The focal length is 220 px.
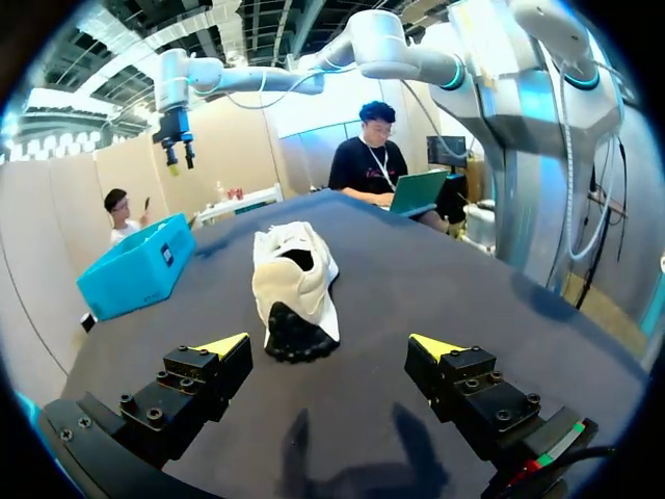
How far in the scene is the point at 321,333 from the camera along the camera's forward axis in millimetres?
232

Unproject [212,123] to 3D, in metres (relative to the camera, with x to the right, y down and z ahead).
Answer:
(-1.280, -1.419, 1.816)

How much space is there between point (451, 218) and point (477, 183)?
2.354 ft

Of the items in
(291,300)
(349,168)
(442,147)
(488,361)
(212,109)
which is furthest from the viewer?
(442,147)

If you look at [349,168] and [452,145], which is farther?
[452,145]

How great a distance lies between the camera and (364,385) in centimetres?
19.3

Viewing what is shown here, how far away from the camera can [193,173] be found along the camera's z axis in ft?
6.558

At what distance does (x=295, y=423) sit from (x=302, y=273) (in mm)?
151

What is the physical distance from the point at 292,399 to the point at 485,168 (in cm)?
292.9

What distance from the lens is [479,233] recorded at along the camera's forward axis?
4.361 ft

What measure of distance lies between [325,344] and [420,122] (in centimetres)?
288.2

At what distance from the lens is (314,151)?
208.7cm

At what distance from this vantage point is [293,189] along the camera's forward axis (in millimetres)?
2317

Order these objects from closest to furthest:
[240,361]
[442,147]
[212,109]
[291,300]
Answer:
[240,361]
[291,300]
[212,109]
[442,147]

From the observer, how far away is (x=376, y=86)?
1363 millimetres

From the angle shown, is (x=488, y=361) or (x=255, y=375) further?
(x=255, y=375)

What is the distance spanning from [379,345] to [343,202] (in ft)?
2.208

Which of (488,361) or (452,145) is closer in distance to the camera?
(488,361)

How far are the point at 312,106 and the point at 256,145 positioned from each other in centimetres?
76.4

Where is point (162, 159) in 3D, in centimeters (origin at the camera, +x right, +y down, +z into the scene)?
(-196.2, -110.5, 182.7)

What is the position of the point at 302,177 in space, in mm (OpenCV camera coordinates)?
(-299, -828, 2253)

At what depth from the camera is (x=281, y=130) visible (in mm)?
1836

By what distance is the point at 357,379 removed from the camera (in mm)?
200
